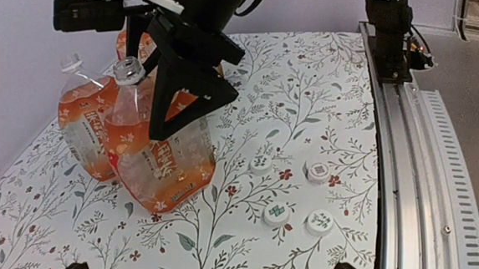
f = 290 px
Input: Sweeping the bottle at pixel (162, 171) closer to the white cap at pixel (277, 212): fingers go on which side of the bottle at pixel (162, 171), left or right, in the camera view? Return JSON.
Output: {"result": "left"}
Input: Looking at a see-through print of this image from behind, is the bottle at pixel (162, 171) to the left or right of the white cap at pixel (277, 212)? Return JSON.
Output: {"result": "right"}
